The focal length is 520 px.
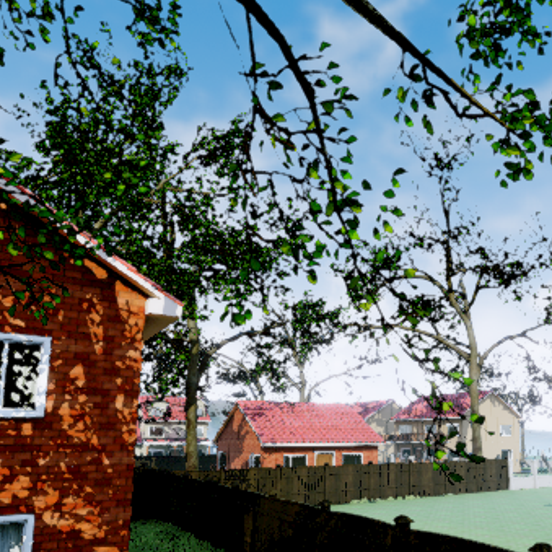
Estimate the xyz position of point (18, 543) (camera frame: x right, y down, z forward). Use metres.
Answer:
(-4.22, 4.52, 9.02)

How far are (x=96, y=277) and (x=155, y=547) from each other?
1215 cm

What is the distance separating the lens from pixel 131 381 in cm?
1032

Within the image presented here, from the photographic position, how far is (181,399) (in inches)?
2916

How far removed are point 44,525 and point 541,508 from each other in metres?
27.4

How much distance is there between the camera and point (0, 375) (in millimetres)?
9690

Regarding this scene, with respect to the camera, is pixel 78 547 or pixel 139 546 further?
pixel 139 546

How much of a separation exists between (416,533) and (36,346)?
25.4 ft

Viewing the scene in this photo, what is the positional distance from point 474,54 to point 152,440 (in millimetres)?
68004

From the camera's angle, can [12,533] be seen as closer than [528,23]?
No

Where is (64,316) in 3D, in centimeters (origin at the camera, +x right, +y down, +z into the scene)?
(-368, 85, 1021)

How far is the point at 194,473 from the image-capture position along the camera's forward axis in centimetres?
2765

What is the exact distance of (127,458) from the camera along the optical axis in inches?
390

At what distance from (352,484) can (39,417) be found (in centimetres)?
2565

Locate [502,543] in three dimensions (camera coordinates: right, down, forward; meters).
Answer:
(8.83, 10.49, 17.96)

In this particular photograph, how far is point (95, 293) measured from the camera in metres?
10.5

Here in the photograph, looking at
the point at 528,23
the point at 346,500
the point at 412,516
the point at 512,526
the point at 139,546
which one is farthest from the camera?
the point at 346,500

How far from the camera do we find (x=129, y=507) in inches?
381

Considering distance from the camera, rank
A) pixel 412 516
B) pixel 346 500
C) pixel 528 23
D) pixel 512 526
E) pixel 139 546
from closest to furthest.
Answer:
1. pixel 528 23
2. pixel 139 546
3. pixel 512 526
4. pixel 412 516
5. pixel 346 500

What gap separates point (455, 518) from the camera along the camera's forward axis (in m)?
24.0

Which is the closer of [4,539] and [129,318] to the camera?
[4,539]

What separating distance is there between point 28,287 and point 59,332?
3687 mm

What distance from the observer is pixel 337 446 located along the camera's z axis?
1527 inches
